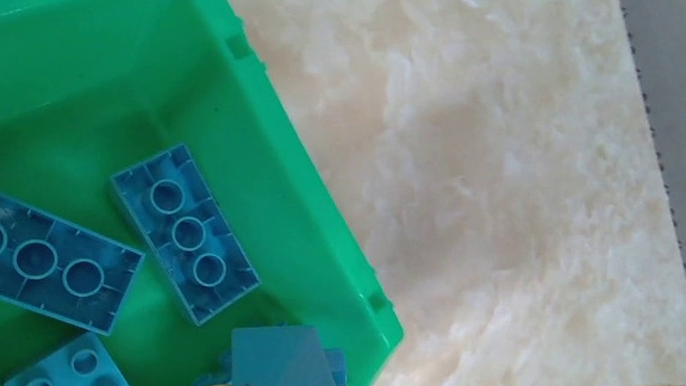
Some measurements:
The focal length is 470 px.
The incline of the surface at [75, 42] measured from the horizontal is 89°.
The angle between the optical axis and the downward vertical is 35°.
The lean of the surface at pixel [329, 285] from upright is 5°.
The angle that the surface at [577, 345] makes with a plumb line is 90°.
